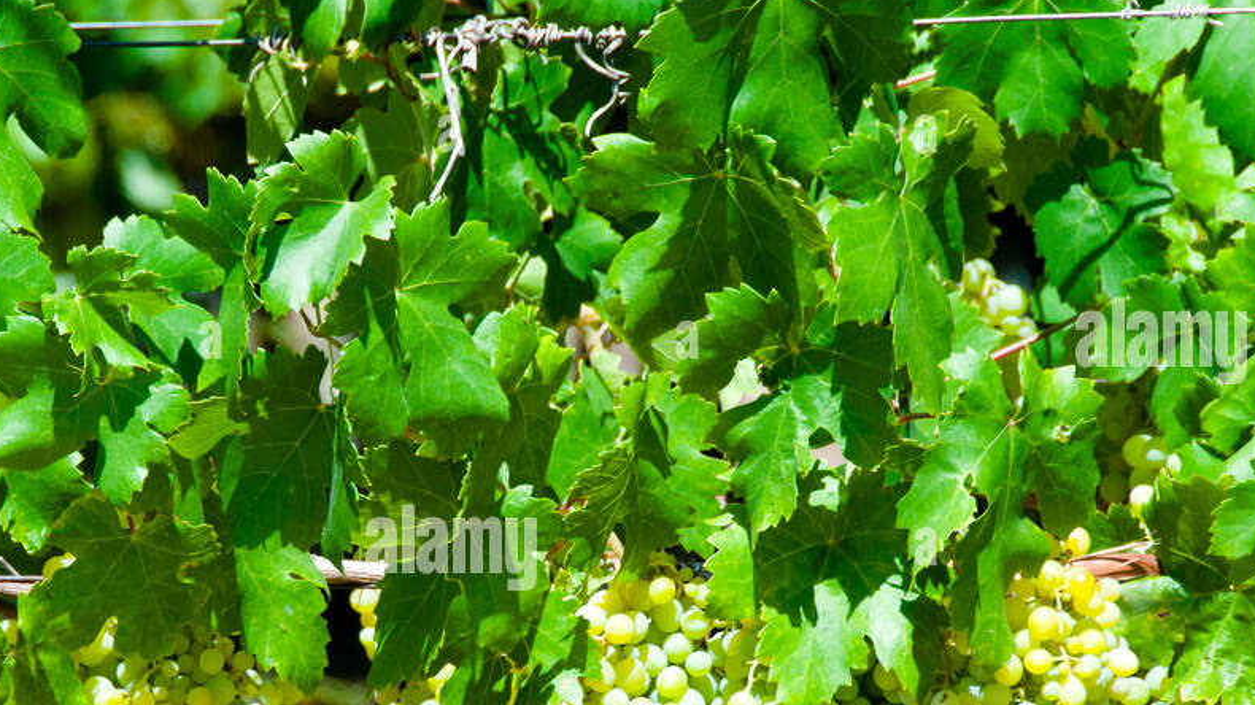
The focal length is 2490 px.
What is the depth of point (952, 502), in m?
0.967
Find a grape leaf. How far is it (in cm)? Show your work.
Position in the image: (899, 238)
Opposite edges: (892, 134), (926, 405)
Span in pixels = sqrt((926 - 892)^2 + (405 - 134)^2) = 273 px
True span: about 10.5 cm
Distance from the camera = focal length * true span / span in pixels = 2490 * 10.5 / 273 = 95.8 cm
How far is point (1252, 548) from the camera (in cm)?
96.7
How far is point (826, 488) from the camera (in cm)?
98.1
